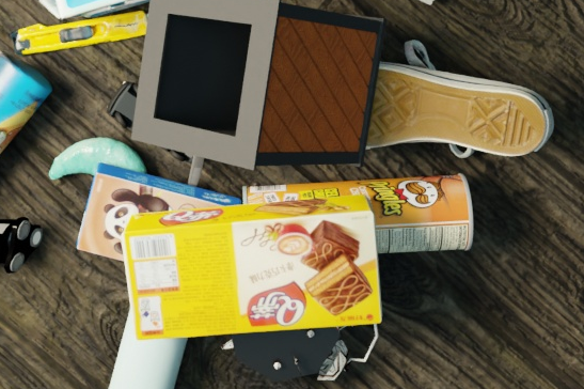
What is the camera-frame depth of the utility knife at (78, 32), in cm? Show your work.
Opposite edges: (12, 41), (146, 24)
Actual size across the view ≈ 13.9 cm
Size in pixels = sqrt((146 - 12)^2 + (41 - 24)^2) = 135 px
Focal length ≈ 980 px
Distance from the camera = focal length * actual size / size in pixels = 980 * 13.9 / 135 = 100.9 cm
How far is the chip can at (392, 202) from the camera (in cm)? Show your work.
Opposite edges: (242, 201), (469, 190)
Actual size across the view ≈ 22.6 cm
Size in pixels = sqrt((469 - 242)^2 + (201 - 190)^2) = 227 px
Distance from the camera = focal length * actual size / size in pixels = 980 * 22.6 / 227 = 97.6 cm
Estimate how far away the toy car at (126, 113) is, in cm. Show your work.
Opposite edges: (125, 81), (183, 162)
Actual size across the view ≈ 10.2 cm
Size in pixels = sqrt((183 - 125)^2 + (162 - 81)^2) = 100 px
Distance from the camera = focal length * actual size / size in pixels = 980 * 10.2 / 100 = 100.0 cm
